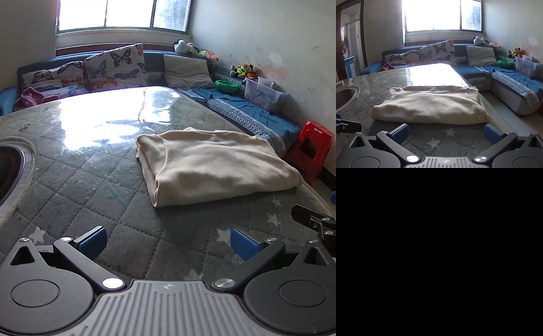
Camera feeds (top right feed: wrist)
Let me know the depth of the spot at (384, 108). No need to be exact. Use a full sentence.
From the viewpoint of this photo, the spot at (384, 108) is 1 foot away.

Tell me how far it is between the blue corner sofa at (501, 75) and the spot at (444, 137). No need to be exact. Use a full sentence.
The distance from the blue corner sofa at (501, 75) to the spot at (444, 137) is 5 feet.

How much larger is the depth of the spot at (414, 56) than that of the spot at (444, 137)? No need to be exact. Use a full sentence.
The spot at (414, 56) is farther from the camera than the spot at (444, 137) by 6 feet.

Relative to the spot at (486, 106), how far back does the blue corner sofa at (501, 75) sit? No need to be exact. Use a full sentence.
The front-to-back separation from the spot at (486, 106) back to the blue corner sofa at (501, 75) is 4 feet.

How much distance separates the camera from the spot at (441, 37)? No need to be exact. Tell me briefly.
The depth of the spot at (441, 37) is 9 feet.

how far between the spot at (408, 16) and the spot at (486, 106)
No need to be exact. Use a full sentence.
The 3D distance between the spot at (408, 16) and the spot at (486, 106) comes to 10 feet.

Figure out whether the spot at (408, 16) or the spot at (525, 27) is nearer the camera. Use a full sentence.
Measured from the camera, the closer of the spot at (525, 27) and the spot at (408, 16) is the spot at (525, 27).

